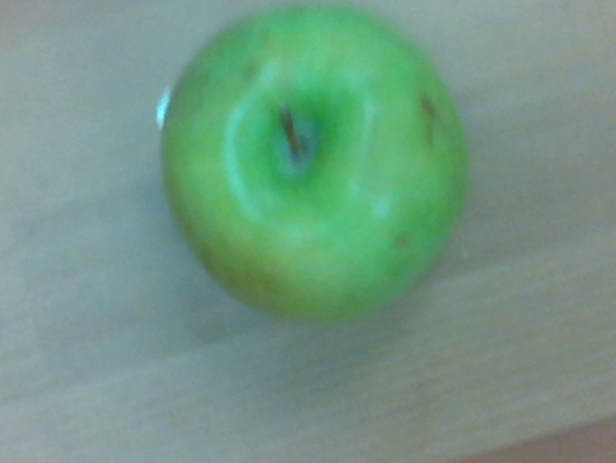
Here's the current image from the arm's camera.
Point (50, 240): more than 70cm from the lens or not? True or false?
false
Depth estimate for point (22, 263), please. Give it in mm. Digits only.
309
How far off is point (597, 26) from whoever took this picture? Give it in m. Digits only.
0.318
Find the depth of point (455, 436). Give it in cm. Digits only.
31.4
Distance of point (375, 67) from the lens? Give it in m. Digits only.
0.272
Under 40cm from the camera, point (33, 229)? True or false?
true
